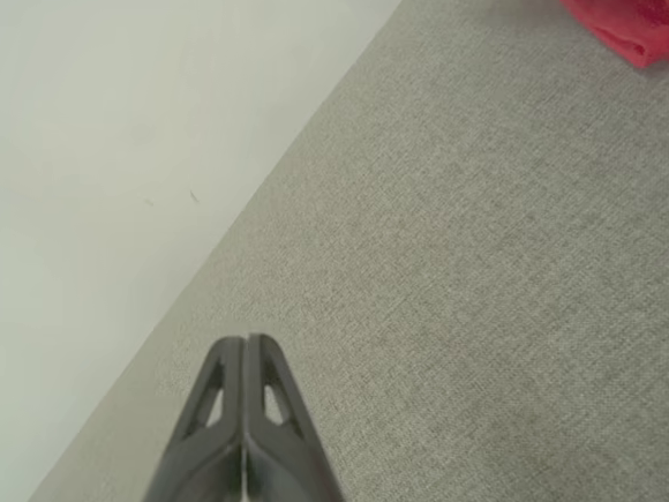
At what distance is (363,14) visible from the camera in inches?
23.04

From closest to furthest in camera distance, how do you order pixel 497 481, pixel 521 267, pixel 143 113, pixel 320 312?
pixel 497 481 < pixel 521 267 < pixel 320 312 < pixel 143 113

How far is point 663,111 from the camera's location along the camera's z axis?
0.21 m

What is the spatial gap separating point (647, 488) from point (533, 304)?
7.2 centimetres

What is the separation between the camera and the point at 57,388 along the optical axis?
659 millimetres

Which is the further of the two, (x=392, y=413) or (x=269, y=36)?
(x=269, y=36)

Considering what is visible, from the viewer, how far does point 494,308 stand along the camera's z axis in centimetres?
21.5

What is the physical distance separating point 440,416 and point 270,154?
45.1 centimetres

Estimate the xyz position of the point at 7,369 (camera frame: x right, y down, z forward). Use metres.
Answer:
(-0.399, 0.141, 0.634)

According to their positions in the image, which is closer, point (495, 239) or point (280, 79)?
point (495, 239)

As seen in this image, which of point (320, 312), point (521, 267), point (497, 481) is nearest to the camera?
point (497, 481)

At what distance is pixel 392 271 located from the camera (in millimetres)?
277

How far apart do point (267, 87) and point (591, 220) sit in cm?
43.9

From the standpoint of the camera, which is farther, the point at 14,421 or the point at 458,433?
the point at 14,421

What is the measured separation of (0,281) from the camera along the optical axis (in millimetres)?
593

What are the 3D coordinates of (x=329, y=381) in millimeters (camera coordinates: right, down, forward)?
(-3, 61, 264)

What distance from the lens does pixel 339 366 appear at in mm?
264

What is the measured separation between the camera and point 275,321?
1.115ft

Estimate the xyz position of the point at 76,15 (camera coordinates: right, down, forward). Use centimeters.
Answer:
(-23.6, -21.5, 52.4)

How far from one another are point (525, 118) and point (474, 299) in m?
0.09

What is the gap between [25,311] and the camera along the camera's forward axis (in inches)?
24.15

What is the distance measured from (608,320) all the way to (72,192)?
1.776 feet

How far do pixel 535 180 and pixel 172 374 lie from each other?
0.28 metres
